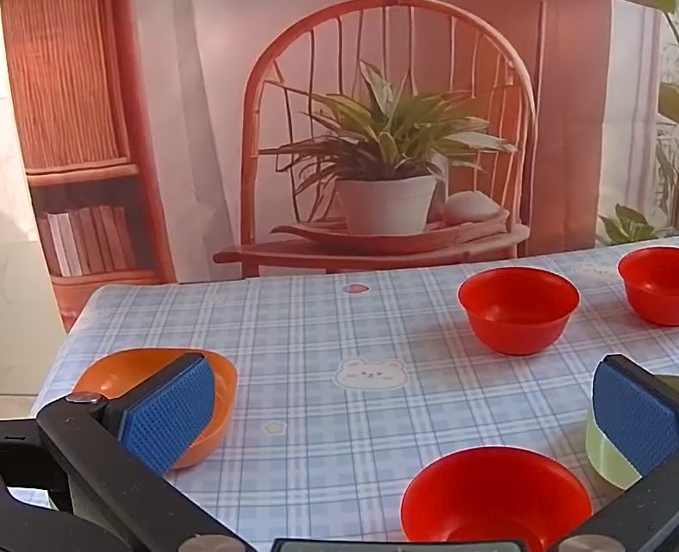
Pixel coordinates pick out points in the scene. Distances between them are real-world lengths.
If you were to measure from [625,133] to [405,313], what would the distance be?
0.45 metres

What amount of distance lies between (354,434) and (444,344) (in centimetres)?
14.9

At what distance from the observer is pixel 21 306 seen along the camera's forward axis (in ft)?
4.06

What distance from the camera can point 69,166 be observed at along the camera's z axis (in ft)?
2.67

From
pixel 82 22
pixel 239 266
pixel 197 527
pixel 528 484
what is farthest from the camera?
pixel 239 266

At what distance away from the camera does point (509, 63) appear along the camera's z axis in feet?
2.59

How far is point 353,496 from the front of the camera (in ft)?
1.45

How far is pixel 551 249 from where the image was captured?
0.93 m

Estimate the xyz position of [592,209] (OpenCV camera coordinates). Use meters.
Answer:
(0.373, -0.094, 0.905)

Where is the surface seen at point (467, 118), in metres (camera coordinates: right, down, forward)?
(0.167, -0.206, 0.822)

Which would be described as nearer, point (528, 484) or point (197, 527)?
point (197, 527)

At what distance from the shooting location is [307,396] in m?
0.55

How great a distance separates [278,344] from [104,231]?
37.8cm

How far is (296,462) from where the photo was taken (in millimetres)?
475

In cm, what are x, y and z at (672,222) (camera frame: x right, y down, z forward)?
(52.0, -7.5, 92.0)

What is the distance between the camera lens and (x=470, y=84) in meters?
0.80

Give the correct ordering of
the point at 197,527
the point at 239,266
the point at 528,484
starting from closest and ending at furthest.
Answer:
the point at 197,527 < the point at 528,484 < the point at 239,266

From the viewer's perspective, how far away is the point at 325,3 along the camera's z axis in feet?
2.43

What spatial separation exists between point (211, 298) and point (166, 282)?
0.704 feet

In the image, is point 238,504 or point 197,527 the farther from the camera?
point 238,504

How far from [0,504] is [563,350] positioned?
0.56 meters

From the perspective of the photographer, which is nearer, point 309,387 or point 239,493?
point 239,493

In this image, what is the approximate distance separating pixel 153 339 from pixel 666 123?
748mm
